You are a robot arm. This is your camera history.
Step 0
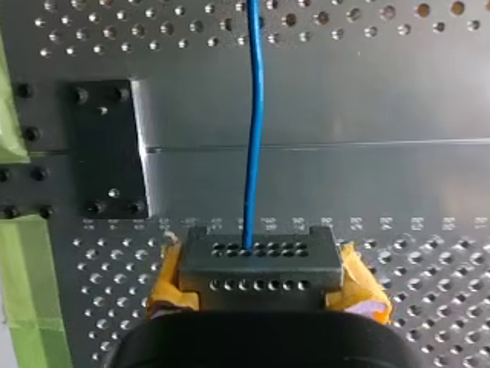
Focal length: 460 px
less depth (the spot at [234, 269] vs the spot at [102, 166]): the spot at [234, 269]
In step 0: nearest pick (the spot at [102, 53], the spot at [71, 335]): the spot at [102, 53]
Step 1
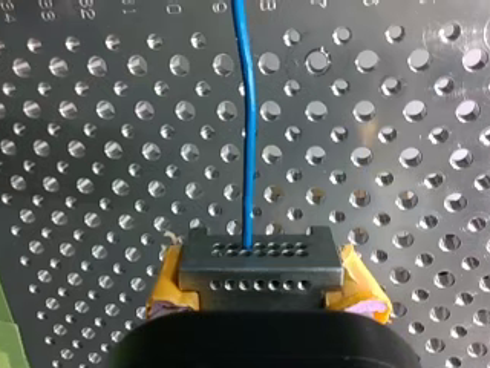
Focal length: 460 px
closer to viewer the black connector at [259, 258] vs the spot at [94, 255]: the black connector at [259, 258]
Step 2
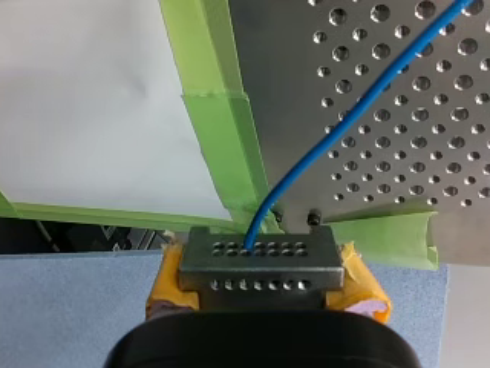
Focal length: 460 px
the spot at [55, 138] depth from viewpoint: 14.6 in
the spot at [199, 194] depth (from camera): 14.5 in
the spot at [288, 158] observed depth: 12.2 in
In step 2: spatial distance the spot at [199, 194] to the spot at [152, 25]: 5.6 in
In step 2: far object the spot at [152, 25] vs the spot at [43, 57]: the spot at [43, 57]
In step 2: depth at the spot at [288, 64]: 10.2 in
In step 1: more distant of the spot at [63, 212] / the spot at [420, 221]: the spot at [63, 212]
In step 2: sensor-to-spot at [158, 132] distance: 12.9 in
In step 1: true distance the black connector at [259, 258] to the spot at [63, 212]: 6.7 in
